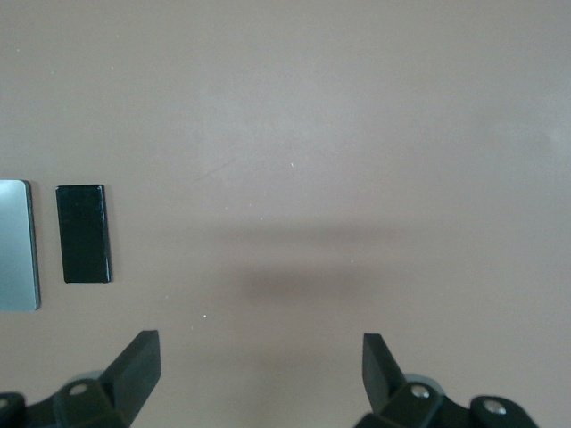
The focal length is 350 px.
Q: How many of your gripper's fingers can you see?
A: Two
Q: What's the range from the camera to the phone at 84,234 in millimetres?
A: 541
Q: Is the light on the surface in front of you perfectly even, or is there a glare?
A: There's a soft glare
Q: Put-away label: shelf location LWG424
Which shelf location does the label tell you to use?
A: The label says to use shelf location LWG424.
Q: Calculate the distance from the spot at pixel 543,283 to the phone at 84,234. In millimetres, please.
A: 746
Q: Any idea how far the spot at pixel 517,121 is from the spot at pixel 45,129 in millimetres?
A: 730
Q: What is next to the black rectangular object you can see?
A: A flat, pale blue-grey object with rounded corners is next to it, on its left.
